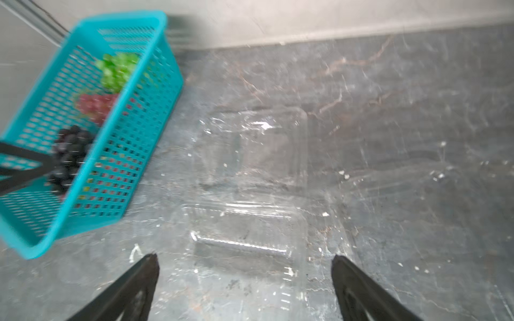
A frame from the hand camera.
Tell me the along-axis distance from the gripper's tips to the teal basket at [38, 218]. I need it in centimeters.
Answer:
13.6 cm
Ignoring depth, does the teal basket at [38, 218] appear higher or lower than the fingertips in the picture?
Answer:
Higher
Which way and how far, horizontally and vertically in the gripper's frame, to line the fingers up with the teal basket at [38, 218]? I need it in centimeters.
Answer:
Left 30.9 cm / down 10.1 cm
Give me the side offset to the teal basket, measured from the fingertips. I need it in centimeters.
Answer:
Left 30.9 cm
